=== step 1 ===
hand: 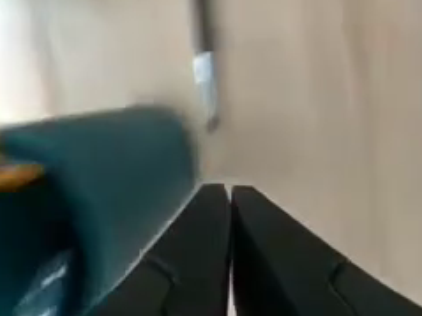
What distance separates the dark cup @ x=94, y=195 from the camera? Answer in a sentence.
It's 0.186 metres away.
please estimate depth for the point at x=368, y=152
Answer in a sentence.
It's roughly 0.244 metres from the lens.
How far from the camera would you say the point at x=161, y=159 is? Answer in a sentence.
That's 0.243 metres.
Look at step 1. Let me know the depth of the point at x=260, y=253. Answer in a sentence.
It's roughly 0.082 metres from the lens.
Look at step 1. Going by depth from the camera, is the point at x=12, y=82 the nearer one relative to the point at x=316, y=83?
no
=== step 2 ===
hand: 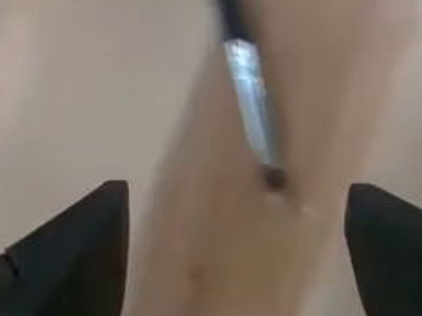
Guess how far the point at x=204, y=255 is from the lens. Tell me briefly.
Roughly 0.142 metres from the viewpoint.
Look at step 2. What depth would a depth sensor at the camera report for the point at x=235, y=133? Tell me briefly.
Looks like 0.141 metres.
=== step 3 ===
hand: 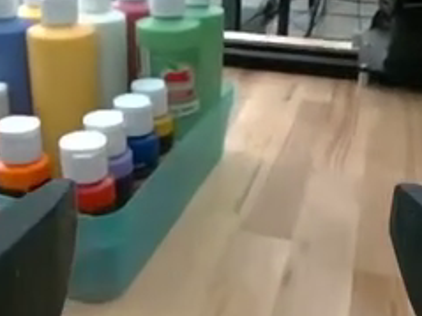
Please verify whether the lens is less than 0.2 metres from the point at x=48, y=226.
yes
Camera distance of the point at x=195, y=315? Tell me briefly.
0.316 metres, roughly.
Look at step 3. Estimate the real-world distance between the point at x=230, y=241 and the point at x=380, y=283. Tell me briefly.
Just about 0.094 metres.
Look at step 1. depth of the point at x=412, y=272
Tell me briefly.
0.251 metres from the camera.
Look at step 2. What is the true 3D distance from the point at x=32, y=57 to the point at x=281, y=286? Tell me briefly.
About 0.088 metres, straight-line.
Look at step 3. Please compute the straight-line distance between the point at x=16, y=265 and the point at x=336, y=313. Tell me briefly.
0.270 metres or so.
